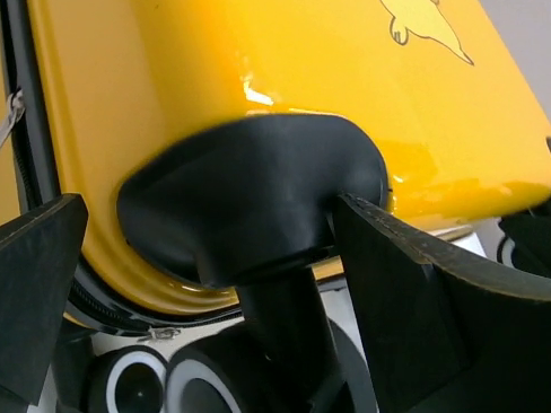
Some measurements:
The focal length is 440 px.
The black wheel mount seen at (250, 192) - right of the hand or not?
(A) No
(B) Yes
(B) Yes
What's the depth of the black wheel mount seen at (250, 192) in this frame?
(A) 83 mm
(B) 128 mm
(B) 128 mm
